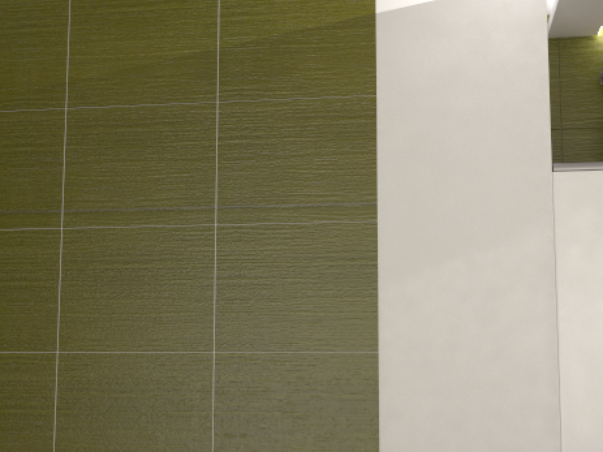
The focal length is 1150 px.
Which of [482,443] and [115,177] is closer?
[482,443]

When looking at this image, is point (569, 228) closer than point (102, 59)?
Yes

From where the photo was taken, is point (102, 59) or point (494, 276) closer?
point (494, 276)

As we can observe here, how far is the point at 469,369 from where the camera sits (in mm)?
3583

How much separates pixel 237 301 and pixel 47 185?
30.1 inches

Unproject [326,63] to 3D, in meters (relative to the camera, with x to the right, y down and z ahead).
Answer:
(0.08, -0.53, 3.83)

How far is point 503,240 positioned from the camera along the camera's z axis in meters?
3.65

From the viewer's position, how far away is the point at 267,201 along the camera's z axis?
3.75 m

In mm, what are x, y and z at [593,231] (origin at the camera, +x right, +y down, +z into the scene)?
(887, 19, 3635)

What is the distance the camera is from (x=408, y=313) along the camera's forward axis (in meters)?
3.63

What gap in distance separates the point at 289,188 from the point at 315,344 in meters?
0.51

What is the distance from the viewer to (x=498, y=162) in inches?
146

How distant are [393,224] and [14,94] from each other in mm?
1366

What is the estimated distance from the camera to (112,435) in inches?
143

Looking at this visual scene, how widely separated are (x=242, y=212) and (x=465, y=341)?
0.81m

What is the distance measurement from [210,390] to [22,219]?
0.86 meters

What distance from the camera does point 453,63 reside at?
379 centimetres

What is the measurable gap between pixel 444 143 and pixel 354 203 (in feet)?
1.11

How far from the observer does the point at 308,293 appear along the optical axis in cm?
368

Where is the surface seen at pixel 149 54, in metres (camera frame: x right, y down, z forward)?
(-0.51, -0.58, 3.89)

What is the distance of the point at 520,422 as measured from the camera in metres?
3.54
